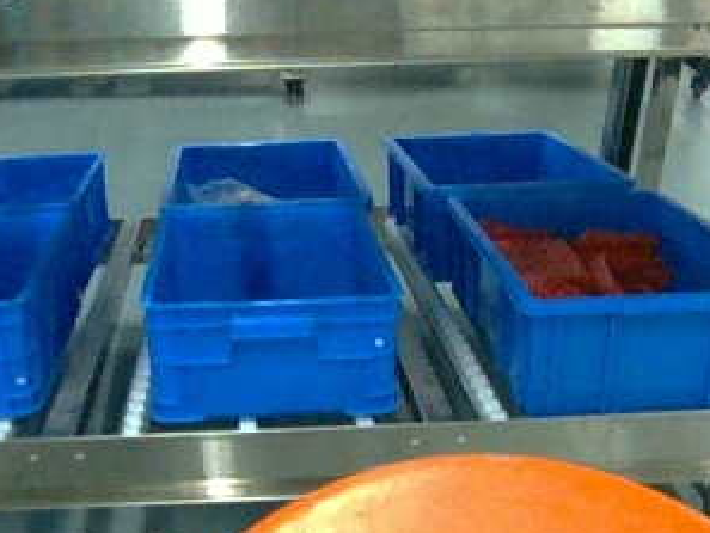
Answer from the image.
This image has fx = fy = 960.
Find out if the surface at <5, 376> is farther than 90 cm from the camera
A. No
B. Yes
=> B
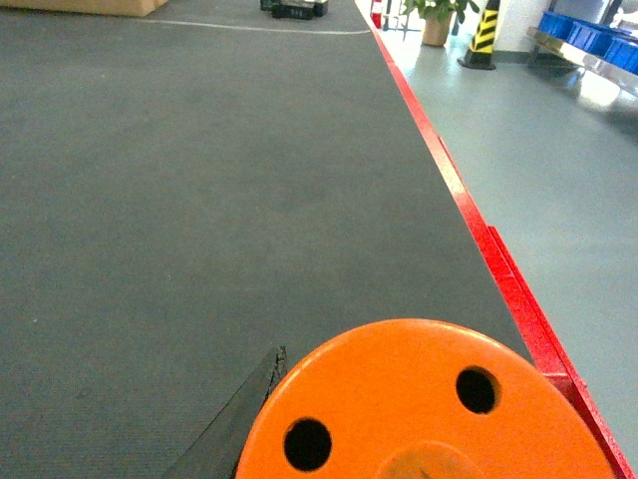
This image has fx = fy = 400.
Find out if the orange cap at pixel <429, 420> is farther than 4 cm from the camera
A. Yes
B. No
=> A
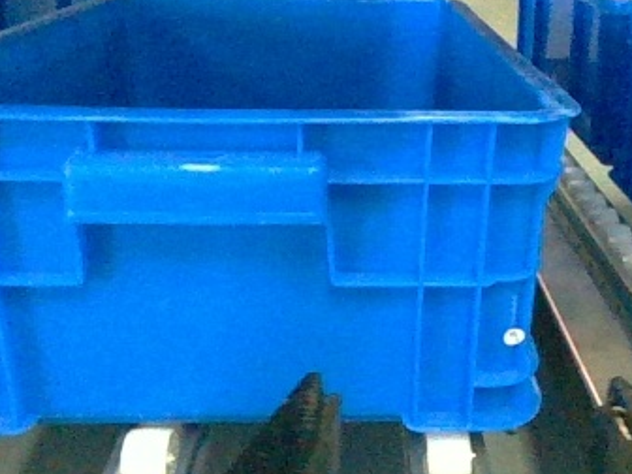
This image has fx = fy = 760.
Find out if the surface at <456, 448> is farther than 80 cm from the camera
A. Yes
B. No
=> B
